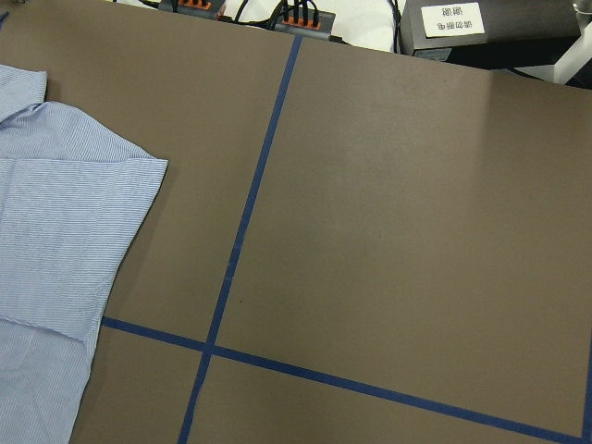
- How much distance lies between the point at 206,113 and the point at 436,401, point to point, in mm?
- 421 millimetres
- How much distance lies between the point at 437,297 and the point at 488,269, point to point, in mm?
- 66 millimetres
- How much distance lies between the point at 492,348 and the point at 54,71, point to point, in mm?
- 627 millimetres
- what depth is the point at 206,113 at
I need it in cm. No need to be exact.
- 53 centimetres
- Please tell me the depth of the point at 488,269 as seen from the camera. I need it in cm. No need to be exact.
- 47 centimetres
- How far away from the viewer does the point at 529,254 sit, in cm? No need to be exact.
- 48 centimetres
